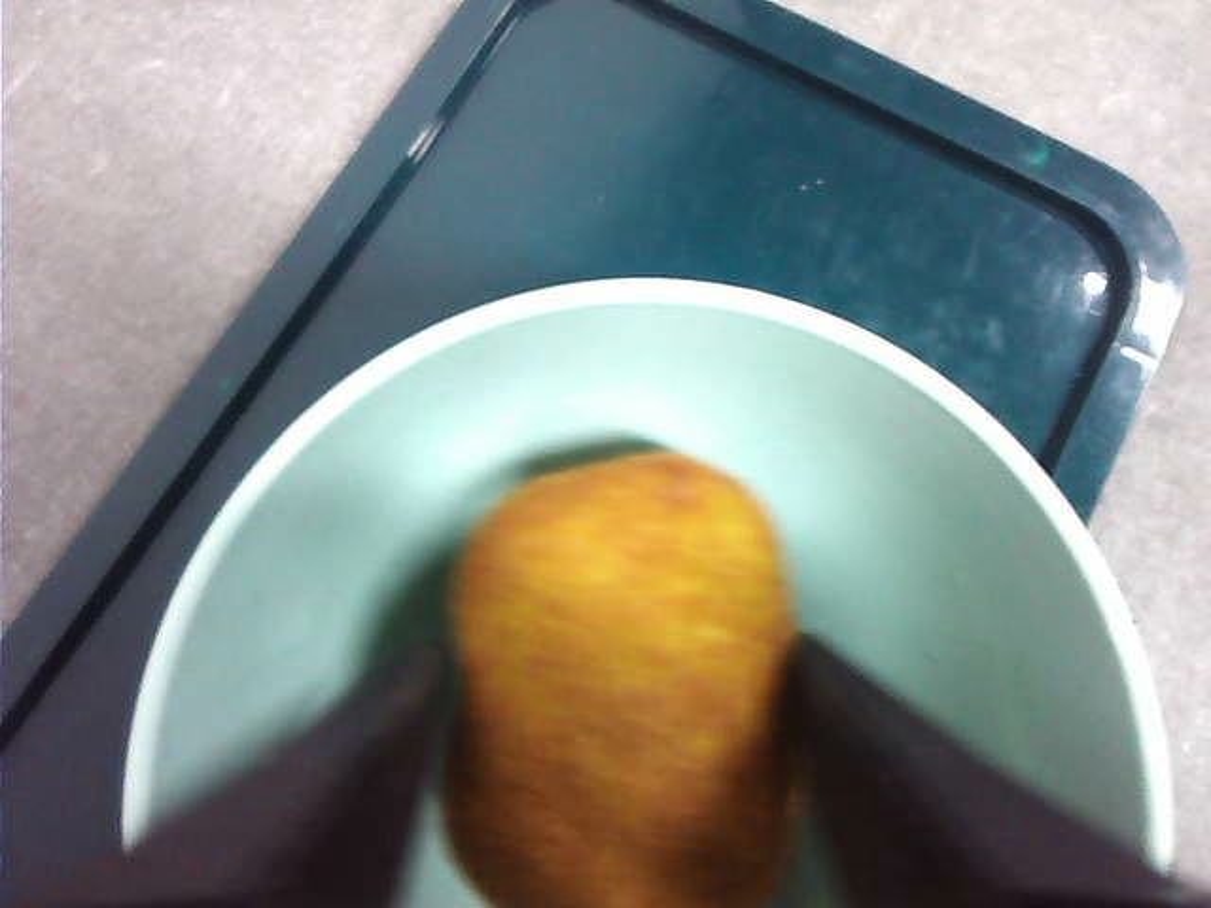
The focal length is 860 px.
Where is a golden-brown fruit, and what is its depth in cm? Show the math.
Pixel: (625, 570)
Edge pixels: (462, 676), (782, 682)
Apparent size = sqrt((782 - 462)^2 + (682 - 676)^2) = 320 px
Real size ≈ 4.1 cm
Distance from the camera = focal length * real size / apparent size = 860 * 4.1 / 320 = 11.0 cm
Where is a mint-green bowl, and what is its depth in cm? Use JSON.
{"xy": [947, 549], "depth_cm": 12.5}
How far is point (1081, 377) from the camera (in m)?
0.173
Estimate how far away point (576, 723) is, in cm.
10.3
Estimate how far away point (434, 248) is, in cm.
18.1
